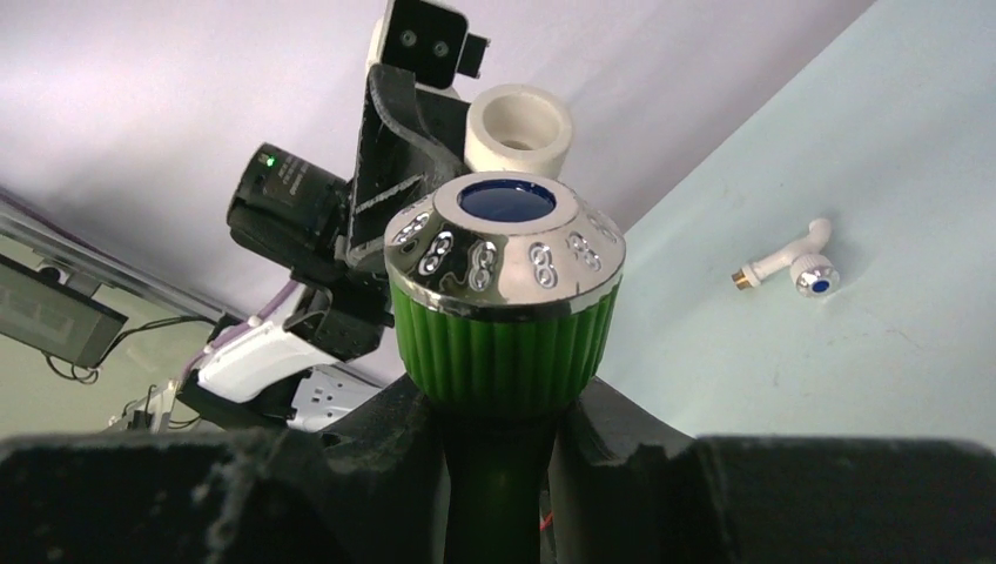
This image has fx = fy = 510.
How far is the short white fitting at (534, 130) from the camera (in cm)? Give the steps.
Actual size ≈ 3.3 cm
Edges: (466, 124), (572, 134)
Apparent size = √((572 - 466)² + (134 - 124)²) = 106 px
Distance from the camera = focal length · actual size / apparent size = 510 · 3.3 / 106 = 15.9 cm
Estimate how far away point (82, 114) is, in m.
0.588
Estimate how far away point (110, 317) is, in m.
0.571
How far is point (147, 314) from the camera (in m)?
0.729
